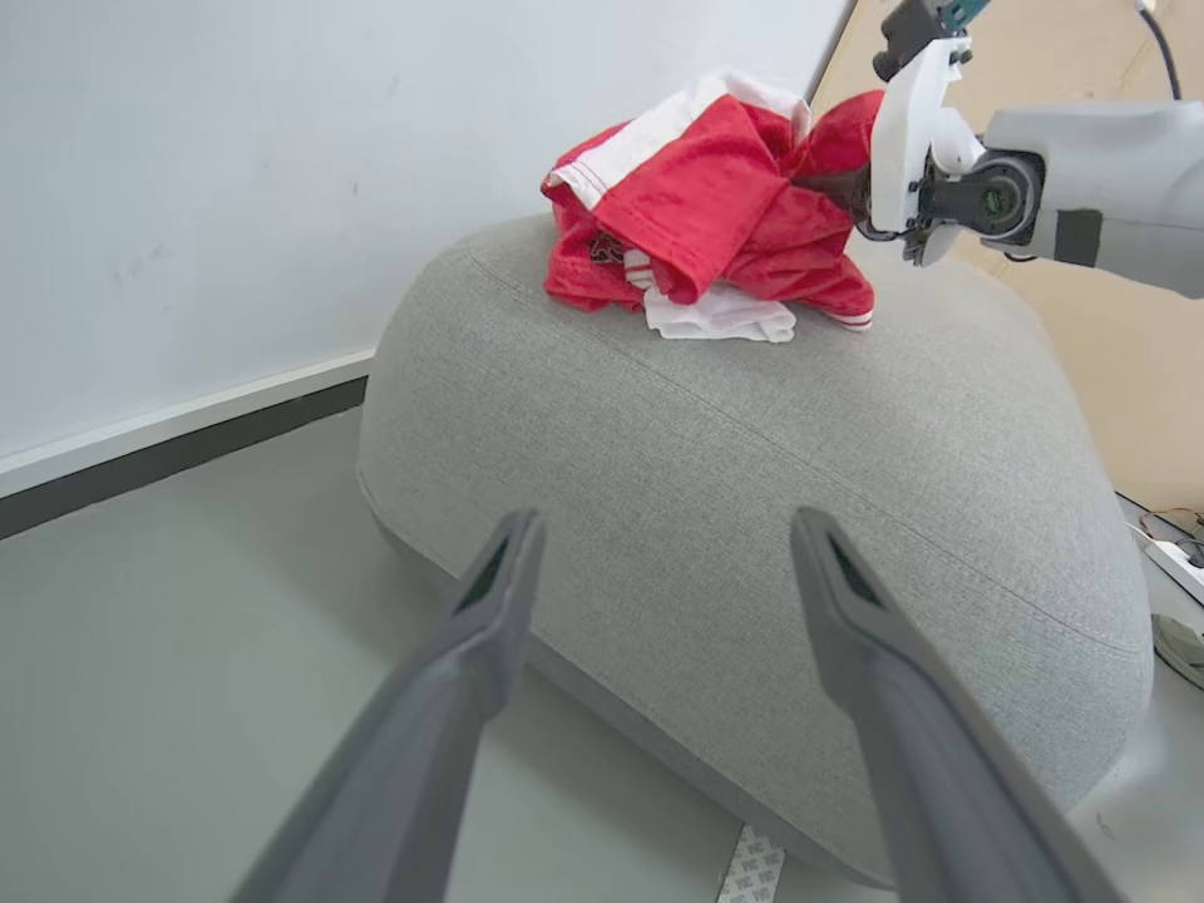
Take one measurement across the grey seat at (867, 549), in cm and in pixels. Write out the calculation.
Real span ≈ 50.7 cm
Endpoints: (451, 247), (1129, 739)
Apparent span = sqrt((1129 - 451)^2 + (739 - 247)^2) = 838 px
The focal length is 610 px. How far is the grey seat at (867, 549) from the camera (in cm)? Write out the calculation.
Distance = focal length * real span / apparent span = 610 * 50.7 / 838 = 36.9 cm
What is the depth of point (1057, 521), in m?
0.357
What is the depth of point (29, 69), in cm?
32.5
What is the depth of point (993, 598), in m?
0.325
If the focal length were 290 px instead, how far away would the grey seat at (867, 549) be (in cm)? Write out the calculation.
Distance = focal length * real span / apparent span = 290 * 50.7 / 838 = 17.5 cm
